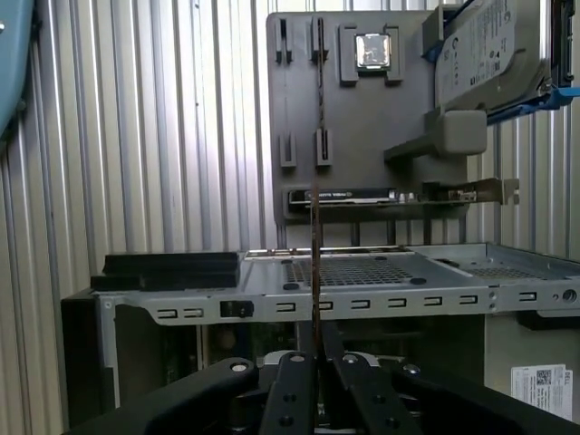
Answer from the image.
Quick check: width of the small square silver processor? Answer: 1.3 inches
